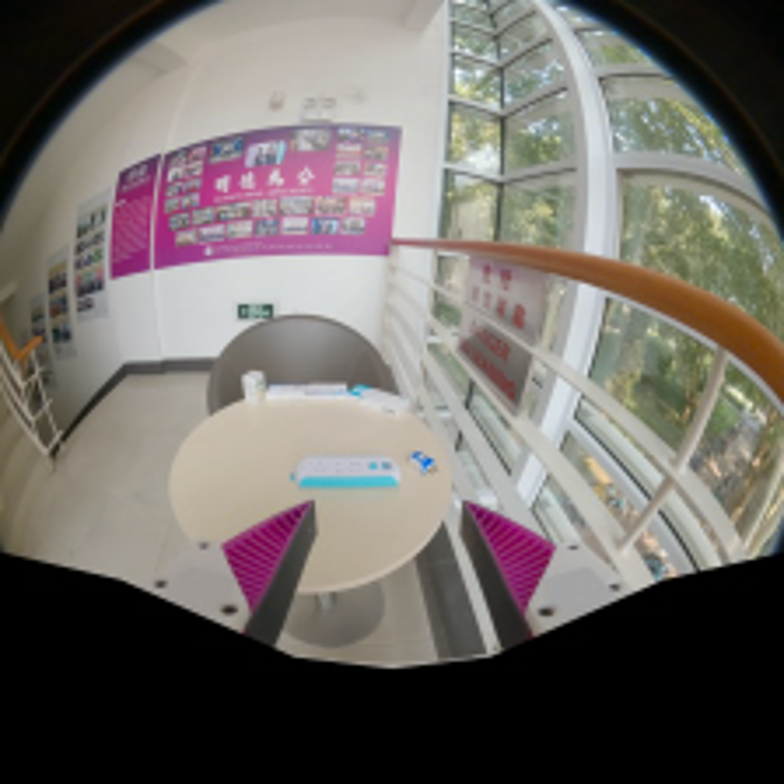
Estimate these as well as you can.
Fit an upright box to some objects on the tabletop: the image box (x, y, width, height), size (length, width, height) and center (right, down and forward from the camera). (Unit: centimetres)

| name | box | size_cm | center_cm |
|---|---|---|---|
| small blue packet | [410, 452, 28, 24] | [4.3, 3.4, 2.0] | [6.6, 14.1, 59.5] |

